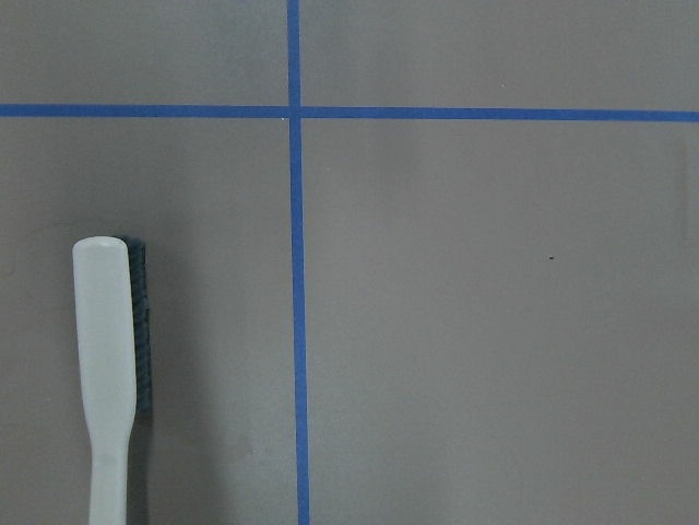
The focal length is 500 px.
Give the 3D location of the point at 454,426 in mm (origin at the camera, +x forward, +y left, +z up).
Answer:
(447, -92, -146)

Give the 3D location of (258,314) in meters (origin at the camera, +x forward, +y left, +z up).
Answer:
(0.428, 0.078, -0.045)

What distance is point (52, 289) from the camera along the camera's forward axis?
0.410 meters

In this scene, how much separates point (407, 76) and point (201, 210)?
212 millimetres

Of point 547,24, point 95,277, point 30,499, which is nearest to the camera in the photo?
point 95,277

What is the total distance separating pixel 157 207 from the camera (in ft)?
1.373

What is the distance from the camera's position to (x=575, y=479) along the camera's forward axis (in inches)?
18.08

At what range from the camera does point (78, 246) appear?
1.188 feet

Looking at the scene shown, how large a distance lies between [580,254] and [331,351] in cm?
24.2

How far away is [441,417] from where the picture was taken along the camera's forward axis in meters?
0.446

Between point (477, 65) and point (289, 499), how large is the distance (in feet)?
1.350

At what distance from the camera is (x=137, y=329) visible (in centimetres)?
41.1

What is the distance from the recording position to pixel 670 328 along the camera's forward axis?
46.9cm

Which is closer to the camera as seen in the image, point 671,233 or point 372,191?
point 372,191

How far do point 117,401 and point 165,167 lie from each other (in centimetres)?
18.8

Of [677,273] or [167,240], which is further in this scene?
[677,273]

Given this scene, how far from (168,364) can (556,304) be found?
1.124 feet

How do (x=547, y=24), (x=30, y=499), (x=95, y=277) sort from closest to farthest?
(x=95, y=277)
(x=30, y=499)
(x=547, y=24)

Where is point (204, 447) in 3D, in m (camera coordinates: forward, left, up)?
(0.424, 0.122, -0.157)

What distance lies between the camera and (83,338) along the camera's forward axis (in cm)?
36.4

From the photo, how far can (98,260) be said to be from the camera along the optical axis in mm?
364

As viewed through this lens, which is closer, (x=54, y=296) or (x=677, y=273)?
(x=54, y=296)

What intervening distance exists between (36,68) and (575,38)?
1.517ft
